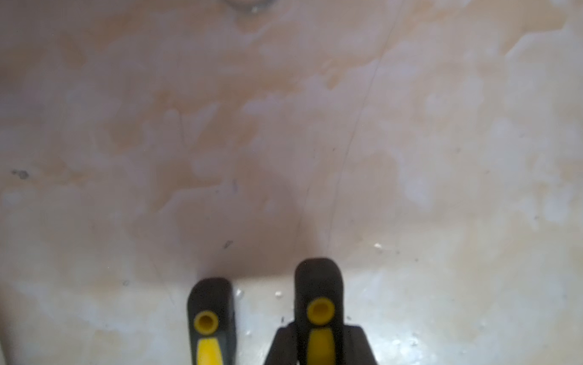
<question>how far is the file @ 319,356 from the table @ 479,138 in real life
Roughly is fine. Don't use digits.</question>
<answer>Ten centimetres</answer>
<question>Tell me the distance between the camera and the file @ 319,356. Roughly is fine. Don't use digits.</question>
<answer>Eight centimetres</answer>
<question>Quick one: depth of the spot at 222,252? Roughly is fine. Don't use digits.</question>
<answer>Twelve centimetres</answer>
